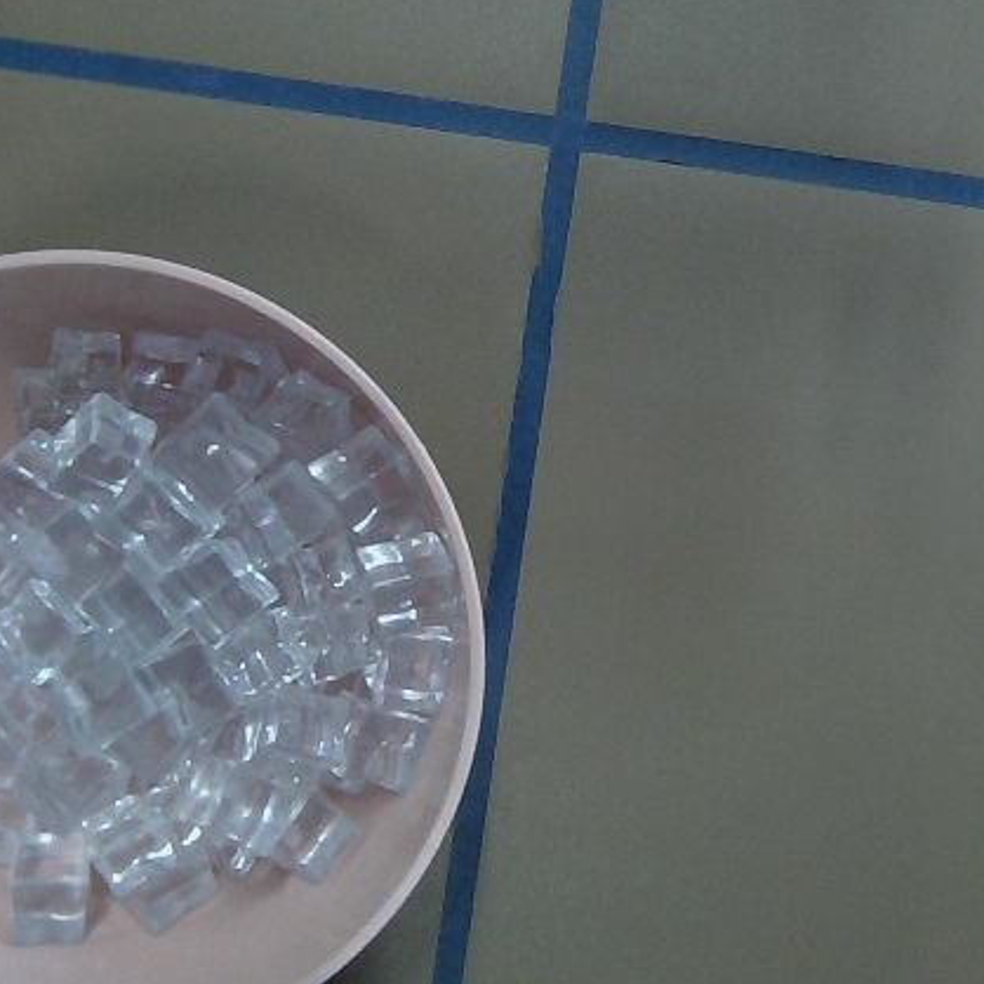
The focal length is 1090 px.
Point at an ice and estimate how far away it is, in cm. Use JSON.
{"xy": [50, 872], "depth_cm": 31.2}
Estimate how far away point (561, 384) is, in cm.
36.4
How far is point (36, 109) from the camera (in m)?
0.359
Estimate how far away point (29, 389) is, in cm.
31.9
